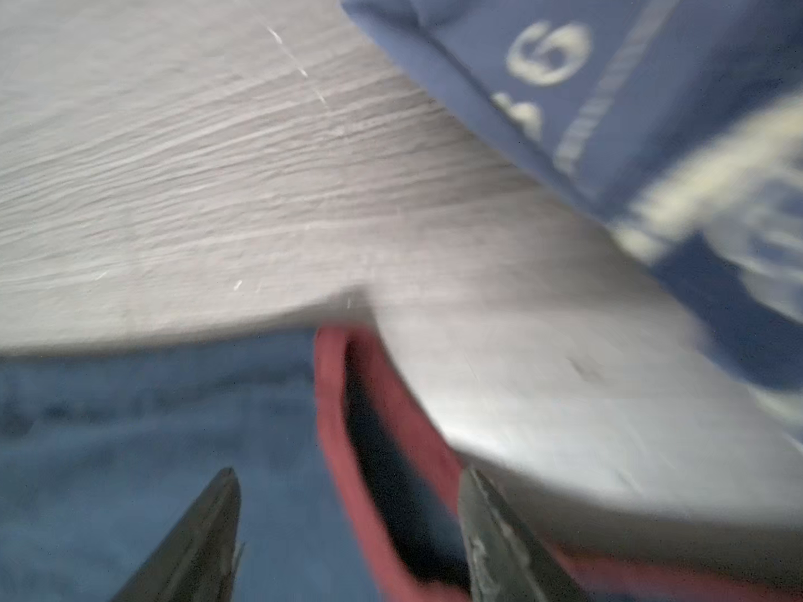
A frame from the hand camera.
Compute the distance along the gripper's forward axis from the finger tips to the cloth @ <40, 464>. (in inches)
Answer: 4.4
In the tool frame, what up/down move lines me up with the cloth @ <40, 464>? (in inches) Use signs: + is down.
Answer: 5.5
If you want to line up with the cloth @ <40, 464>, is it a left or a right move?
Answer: left
